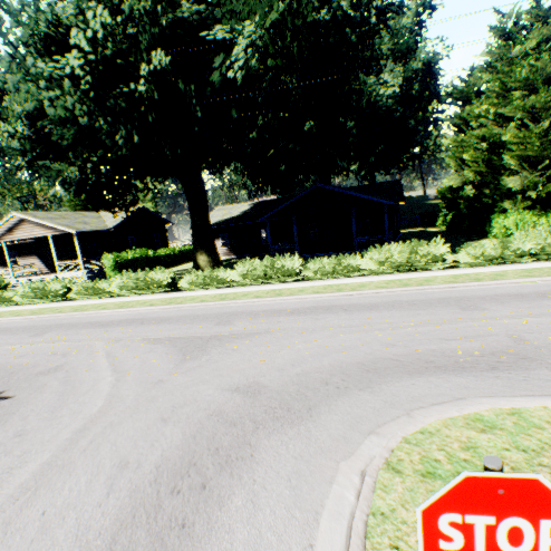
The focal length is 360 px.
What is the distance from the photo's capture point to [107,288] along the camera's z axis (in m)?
21.1

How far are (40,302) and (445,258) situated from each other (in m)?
23.3

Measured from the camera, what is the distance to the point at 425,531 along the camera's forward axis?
1189mm

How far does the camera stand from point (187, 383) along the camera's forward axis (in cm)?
786

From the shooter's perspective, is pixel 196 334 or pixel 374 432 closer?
pixel 374 432

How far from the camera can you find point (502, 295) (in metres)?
11.8

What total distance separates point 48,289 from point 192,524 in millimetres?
21945

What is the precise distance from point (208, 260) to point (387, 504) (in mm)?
21957

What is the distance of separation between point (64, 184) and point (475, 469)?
2255 centimetres

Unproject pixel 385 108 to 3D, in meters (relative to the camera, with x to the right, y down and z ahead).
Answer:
(10.65, -16.00, 35.62)

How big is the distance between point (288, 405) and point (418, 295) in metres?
8.70

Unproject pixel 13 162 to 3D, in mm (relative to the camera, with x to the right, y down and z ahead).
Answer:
(-14705, -6267, 20521)

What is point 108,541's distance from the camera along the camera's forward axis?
388 cm

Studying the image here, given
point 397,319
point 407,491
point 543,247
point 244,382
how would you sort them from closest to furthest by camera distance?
point 407,491 → point 244,382 → point 397,319 → point 543,247

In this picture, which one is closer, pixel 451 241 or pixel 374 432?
pixel 374 432

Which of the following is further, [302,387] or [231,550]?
[302,387]

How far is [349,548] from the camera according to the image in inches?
131

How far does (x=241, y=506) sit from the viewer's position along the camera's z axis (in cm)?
413

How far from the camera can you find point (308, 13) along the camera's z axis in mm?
14465

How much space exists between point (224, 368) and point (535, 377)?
628 cm

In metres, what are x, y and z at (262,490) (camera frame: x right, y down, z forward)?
(-0.16, 2.72, 4.35)

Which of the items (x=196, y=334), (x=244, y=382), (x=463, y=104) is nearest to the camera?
(x=244, y=382)

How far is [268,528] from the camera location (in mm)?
3787
